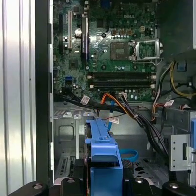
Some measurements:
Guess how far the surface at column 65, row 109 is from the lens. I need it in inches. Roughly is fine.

18 in.

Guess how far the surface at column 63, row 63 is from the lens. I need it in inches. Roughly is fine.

17 in.

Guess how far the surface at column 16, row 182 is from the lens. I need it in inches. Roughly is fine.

18 in.

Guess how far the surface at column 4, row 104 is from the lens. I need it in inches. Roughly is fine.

18 in.

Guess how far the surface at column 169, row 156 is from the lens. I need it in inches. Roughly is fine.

14 in.

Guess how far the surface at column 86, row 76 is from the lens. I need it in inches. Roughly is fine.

18 in.

